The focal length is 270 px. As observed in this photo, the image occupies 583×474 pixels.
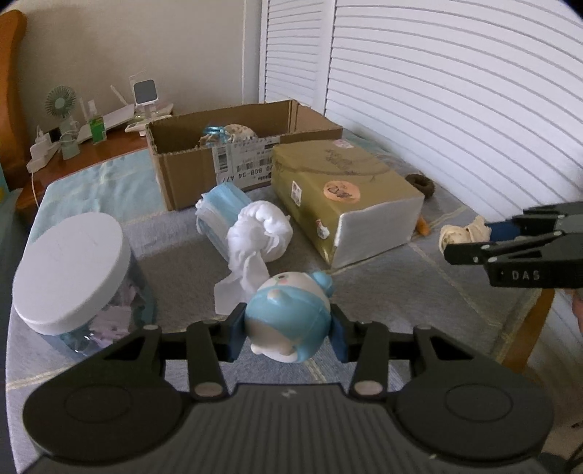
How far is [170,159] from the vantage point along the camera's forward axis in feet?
0.76

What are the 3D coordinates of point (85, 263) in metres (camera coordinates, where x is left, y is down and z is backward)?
(0.122, 0.011, -0.129)

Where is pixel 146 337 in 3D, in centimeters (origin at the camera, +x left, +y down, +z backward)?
(5.0, 3.2, -8.1)

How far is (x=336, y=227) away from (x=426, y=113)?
0.997 ft

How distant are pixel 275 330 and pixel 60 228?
0.18m

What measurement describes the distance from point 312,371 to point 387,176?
179 millimetres

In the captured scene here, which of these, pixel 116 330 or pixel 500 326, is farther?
pixel 500 326

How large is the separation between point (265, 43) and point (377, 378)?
101.9 centimetres

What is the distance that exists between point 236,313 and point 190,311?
3.43 inches

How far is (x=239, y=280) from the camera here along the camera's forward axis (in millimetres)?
187

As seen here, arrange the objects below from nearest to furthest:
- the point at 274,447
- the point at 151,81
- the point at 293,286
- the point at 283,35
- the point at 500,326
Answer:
the point at 274,447 → the point at 293,286 → the point at 500,326 → the point at 151,81 → the point at 283,35

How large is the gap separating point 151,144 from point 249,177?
115 mm

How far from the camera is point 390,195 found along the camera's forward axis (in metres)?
0.21

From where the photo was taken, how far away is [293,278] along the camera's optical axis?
13.5 cm

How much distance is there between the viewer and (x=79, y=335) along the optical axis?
0.12 metres

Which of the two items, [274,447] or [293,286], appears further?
[293,286]

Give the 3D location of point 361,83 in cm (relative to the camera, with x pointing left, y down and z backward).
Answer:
(-13.9, -31.0, -44.1)

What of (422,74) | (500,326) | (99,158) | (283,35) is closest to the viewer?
(500,326)

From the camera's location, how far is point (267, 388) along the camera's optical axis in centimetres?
6.0

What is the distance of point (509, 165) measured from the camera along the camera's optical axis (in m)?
0.26

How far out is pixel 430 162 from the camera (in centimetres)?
37.7

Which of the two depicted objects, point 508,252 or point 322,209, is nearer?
point 508,252

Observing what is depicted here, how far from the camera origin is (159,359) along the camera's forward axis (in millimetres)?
77
